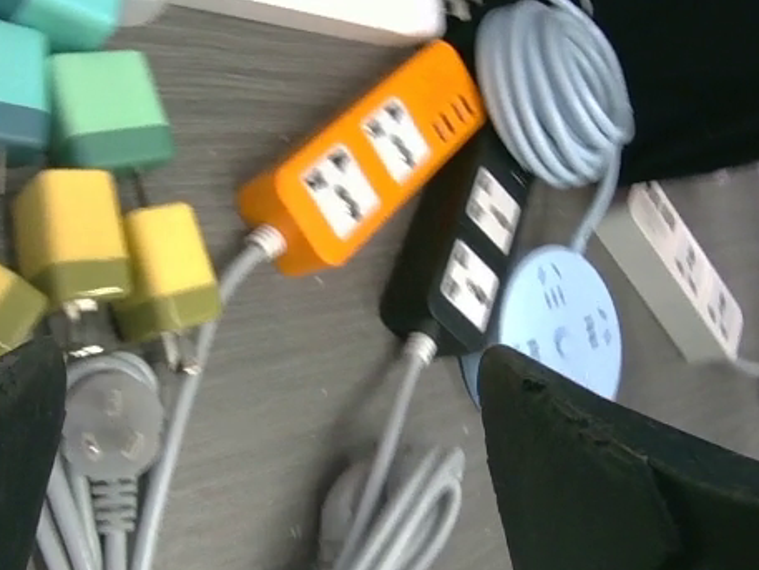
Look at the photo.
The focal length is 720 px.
Splitting the image with a vertical line between the black power strip seen at (449,275) and the orange power strip seen at (326,196), is the orange power strip seen at (326,196) in the left or right part? left
If you sort the black power strip seen at (449,275) and the orange power strip seen at (326,196) by negative x ascending, which is at index 0, the orange power strip seen at (326,196) or the black power strip seen at (449,275)? the black power strip
